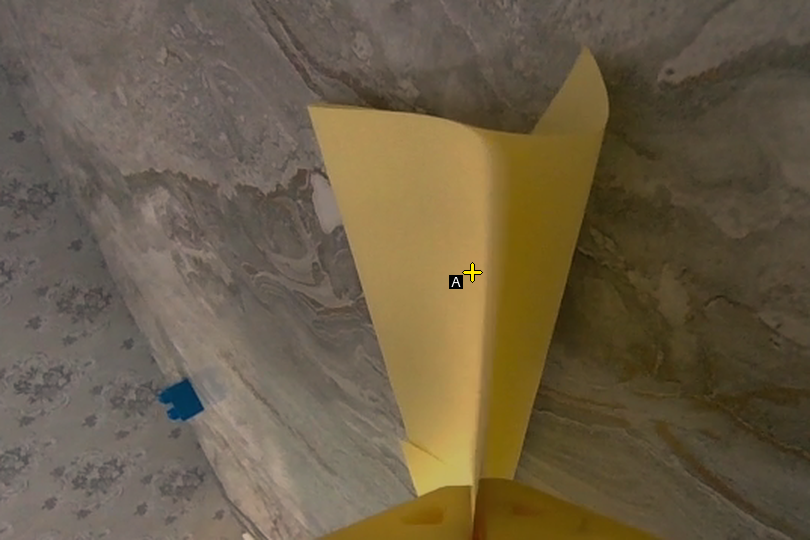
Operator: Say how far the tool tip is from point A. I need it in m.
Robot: 0.05 meters, roughly.
